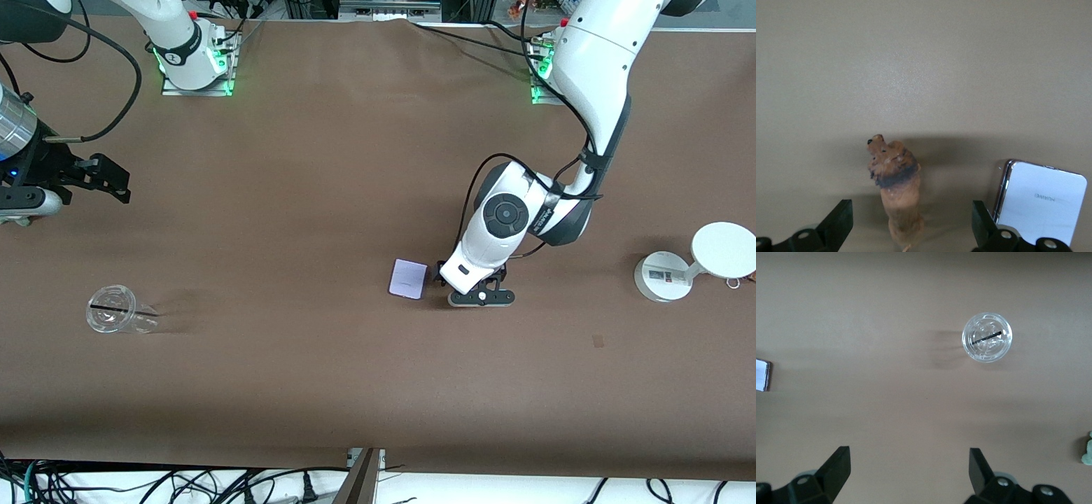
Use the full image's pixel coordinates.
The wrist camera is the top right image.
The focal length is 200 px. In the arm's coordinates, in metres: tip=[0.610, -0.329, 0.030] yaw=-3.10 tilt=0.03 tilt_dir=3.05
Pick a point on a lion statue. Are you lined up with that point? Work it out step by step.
Lion statue: pixel (895, 192)
Spot straight below the gripper: (912, 205)
Gap right in the picture ≈ -0.011 m
Gap up in the picture ≈ 0.017 m
Picture right, in the arm's axes = (cos(yaw), sin(yaw)) = (cos(-3.10), sin(-3.10)) = (-0.999, -0.042)
Picture up, in the arm's axes = (-sin(yaw), cos(yaw)) = (0.042, -0.999)
Move = gap right · picture right + gap up · picture up = -0.011 · (-0.999, -0.042) + 0.017 · (0.042, -0.999) = (0.012, -0.017) m
New position = tip + move = (0.610, -0.329) + (0.012, -0.017) = (0.622, -0.346) m
Length of the move = √(0.012² + (-0.017)²) = 0.021 m
Lined up (within 0.02 m)? 0.021 ≥ 0.02, so no
